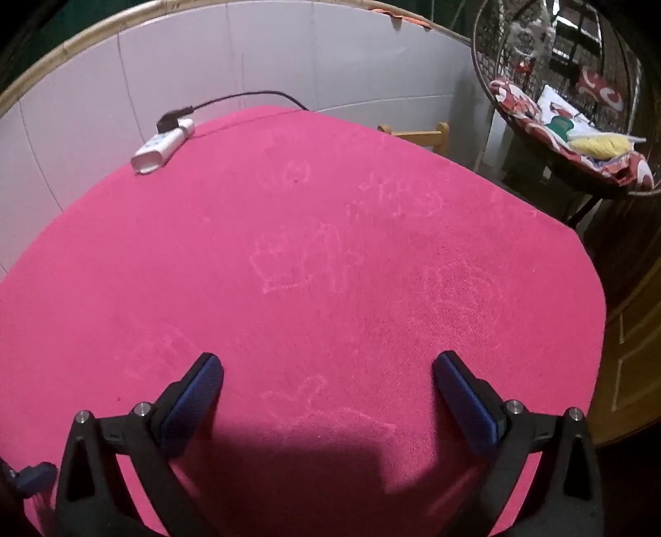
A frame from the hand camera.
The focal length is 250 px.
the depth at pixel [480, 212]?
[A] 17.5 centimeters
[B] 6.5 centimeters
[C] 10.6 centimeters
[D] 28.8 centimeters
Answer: A
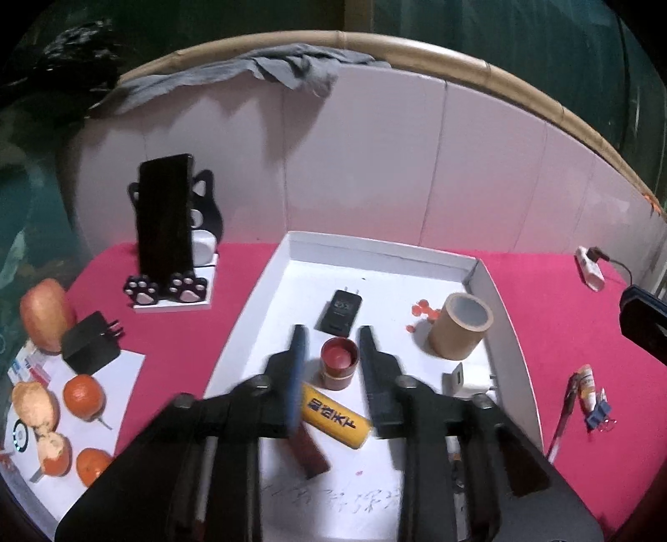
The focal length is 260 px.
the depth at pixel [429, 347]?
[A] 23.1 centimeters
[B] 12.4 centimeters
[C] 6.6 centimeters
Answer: A
